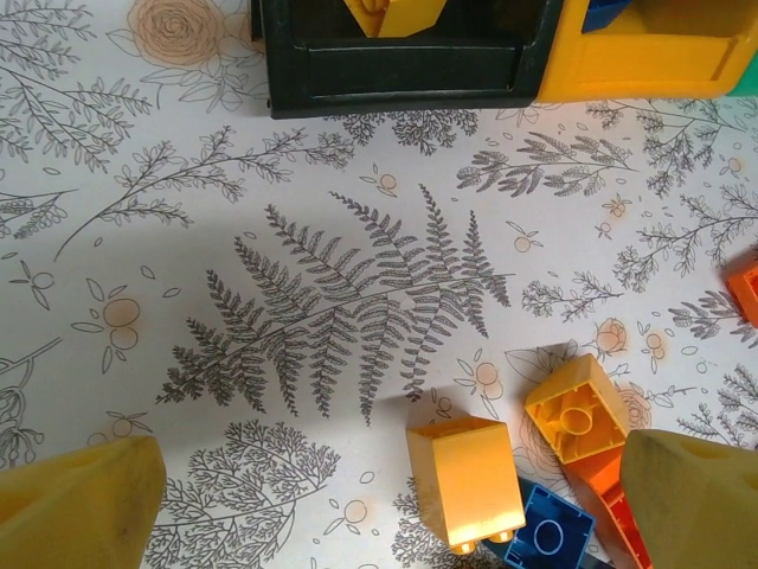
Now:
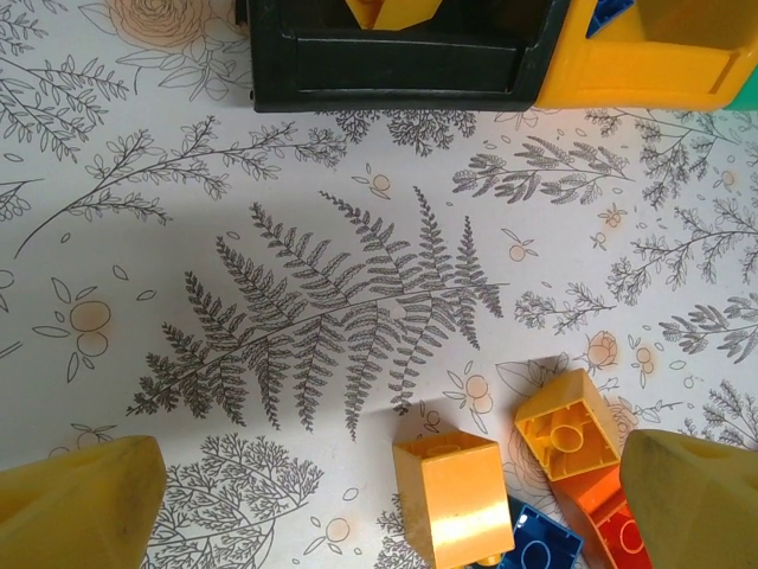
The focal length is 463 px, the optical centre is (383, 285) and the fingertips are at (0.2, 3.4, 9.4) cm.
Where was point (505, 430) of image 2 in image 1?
[516, 416]
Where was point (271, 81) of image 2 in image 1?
[285, 89]
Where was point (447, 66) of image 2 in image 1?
[446, 68]
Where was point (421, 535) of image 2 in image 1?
[436, 517]
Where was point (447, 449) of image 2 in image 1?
[458, 432]
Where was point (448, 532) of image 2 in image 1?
[460, 511]
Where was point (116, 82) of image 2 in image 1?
[140, 99]
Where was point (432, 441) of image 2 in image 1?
[445, 426]
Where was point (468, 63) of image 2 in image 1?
[466, 64]
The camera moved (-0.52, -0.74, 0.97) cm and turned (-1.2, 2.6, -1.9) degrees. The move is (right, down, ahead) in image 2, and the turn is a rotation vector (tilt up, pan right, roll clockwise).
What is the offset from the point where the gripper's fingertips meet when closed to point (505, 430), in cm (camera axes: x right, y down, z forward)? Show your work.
Match in image 1: (516, 416)
Lens distortion: small
Corrected for the turn = (516, 416) rotated by (1.2, -2.6, 1.9) degrees = (489, 408)
Disparity in y = 408 - 430 = -22 px
Pixels from centre = 408 - 285 = 123 px
Depth = (focal length * move down - pixels from centre * move ahead) / disparity = (463 * (-0.74) - 123 * 0.97) / (-22) = (-342.62 - 119.31) / (-22) = -461.93 / (-22) = 21.0 cm
Right of the camera = (x - centre x) * depth / focal length = (505 - 383) * 21.0 / 463 = 5.5 cm
Down from the camera = (y - centre y) * depth / focal length = (430 - 285) * 21.0 / 463 = 6.6 cm
From the fingertips = (right, down, depth) - fingertips = (5.5, 6.6, 21.0) - (0.2, 3.4, 9.4) = (5.3, 3.2, 11.6) cm
Would the fingertips close on that exact spot? no
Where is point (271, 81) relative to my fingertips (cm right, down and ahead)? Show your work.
Match in image 1: (285, 89)
Lens distortion: small, but there's too little parallax to triangulate reliably
Depth ~ 16.0 cm
Right of the camera = (x - centre x) * depth / focal length = (271 - 383) * 16.0 / 463 = -3.9 cm
Down from the camera = (y - centre y) * depth / focal length = (81 - 285) * 16.0 / 463 = -7.0 cm
From the fingertips = (right, down, depth) - fingertips = (-3.9, -7.0, 16.0) - (0.2, 3.4, 9.4) = (-4.1, -10.4, 6.6) cm
Would the fingertips close on that exact spot? no
